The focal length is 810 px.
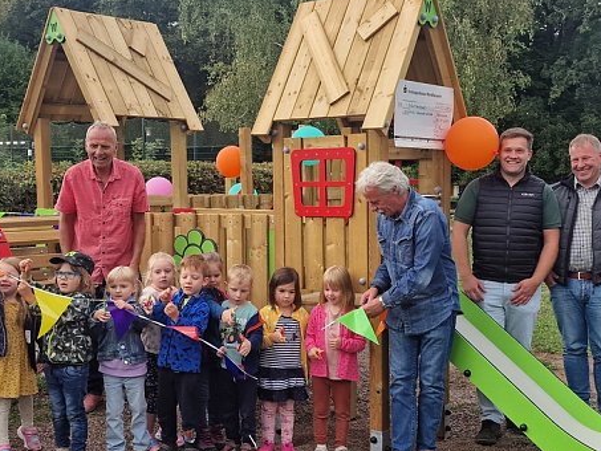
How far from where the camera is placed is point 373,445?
15.8 feet

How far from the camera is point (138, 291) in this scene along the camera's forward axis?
16.7 feet

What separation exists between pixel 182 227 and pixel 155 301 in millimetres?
1882

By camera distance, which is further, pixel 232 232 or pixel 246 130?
pixel 246 130

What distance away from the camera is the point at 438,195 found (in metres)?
5.40

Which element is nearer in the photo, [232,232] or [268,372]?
[268,372]

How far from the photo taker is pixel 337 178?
5334 mm

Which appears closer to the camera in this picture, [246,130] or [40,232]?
[40,232]

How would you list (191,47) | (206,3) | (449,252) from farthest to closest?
(191,47), (206,3), (449,252)

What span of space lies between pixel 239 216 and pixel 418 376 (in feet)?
6.66

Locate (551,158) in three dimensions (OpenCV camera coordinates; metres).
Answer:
(10.13, -2.71, 32.43)

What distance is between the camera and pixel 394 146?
5.20 metres

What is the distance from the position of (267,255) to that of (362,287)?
3.69 feet

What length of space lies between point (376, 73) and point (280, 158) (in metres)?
0.91

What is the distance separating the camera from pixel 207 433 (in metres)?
5.01

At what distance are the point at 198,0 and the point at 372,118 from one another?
81.1ft

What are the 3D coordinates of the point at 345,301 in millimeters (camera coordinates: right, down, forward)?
(275, 464, 4903)

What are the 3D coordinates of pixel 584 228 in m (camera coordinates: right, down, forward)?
(1.81, 0.02, 5.10)

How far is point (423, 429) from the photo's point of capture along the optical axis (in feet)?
15.4

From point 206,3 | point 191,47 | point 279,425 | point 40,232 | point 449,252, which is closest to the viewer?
point 449,252

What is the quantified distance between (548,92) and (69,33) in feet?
95.9

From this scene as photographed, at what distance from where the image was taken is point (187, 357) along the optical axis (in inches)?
188

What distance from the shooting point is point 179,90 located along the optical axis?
8394 millimetres
